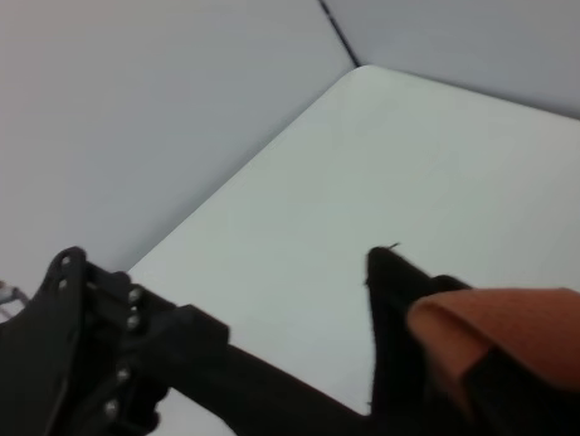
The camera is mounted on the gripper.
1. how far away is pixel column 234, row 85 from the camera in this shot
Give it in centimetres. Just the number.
73.4
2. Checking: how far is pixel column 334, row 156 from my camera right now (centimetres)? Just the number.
66.6
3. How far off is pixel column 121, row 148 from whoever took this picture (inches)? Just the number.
27.5
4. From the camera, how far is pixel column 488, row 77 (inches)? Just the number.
23.9
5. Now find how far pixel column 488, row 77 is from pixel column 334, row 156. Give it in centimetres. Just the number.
14.8
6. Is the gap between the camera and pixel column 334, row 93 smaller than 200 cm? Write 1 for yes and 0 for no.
1
